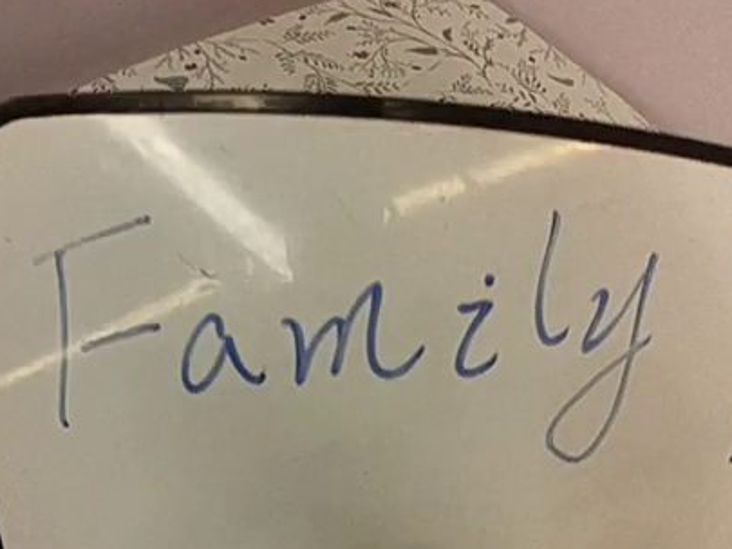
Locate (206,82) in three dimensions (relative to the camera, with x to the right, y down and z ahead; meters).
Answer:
(-0.135, -0.167, 0.502)

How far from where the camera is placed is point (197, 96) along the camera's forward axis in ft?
0.455

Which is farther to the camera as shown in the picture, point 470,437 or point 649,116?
point 649,116

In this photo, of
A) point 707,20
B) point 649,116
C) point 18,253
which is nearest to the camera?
point 18,253

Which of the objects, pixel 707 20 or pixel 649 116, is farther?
pixel 649 116

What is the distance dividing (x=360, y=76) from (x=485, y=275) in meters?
0.413

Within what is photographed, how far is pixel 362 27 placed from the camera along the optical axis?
0.571 m

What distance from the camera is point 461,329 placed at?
15.0 cm

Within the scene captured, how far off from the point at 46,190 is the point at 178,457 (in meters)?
0.077

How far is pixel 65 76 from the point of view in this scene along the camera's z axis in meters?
0.524

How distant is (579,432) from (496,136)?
80 millimetres

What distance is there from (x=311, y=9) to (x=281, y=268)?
0.516m

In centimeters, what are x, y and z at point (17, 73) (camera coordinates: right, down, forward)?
(-31.6, -19.3, 48.5)

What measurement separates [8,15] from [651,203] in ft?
1.728

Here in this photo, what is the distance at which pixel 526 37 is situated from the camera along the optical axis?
59.6 centimetres

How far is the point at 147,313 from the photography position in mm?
145

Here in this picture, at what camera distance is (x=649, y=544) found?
0.162m

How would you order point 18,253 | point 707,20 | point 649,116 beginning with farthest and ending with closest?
point 649,116 → point 707,20 → point 18,253

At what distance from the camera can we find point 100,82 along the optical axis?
49.9cm

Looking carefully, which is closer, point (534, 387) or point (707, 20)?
point (534, 387)

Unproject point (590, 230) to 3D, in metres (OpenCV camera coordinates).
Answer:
(0.056, -0.012, 0.147)

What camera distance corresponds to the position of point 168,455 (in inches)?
5.95

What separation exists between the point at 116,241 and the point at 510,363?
10.3 centimetres
